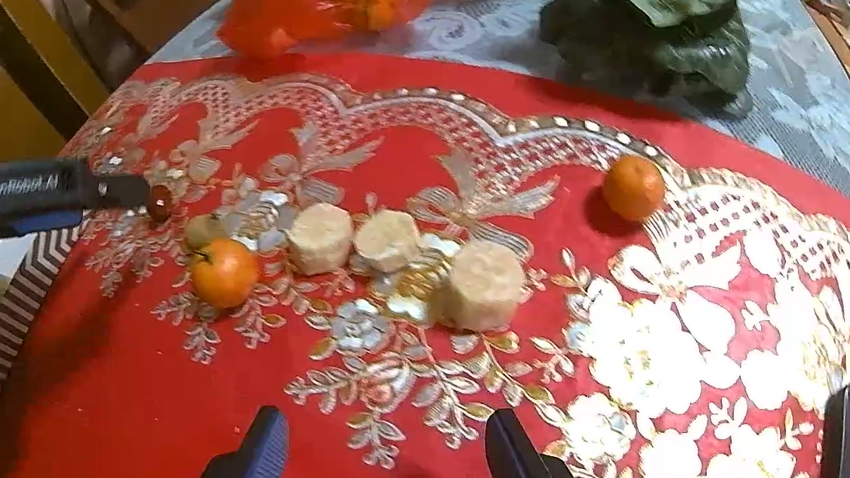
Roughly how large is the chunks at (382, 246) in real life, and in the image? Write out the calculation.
Actual size ≈ 3.1 cm
Opposite edges: (367, 266), (409, 215)
Size in the image = √((409 − 367)² + (266 − 215)²) = 66 px
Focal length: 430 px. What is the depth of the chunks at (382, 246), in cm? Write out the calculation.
Distance from the camera = focal length × actual size / size in the image = 430 × 3.1 / 66 = 20.2 cm
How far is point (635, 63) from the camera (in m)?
0.224
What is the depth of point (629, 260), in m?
0.180
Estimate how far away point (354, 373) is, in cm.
18.8
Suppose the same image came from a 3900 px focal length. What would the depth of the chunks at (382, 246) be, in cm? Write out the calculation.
Distance from the camera = focal length × actual size / size in the image = 3900 × 3.1 / 66 = 183.2 cm
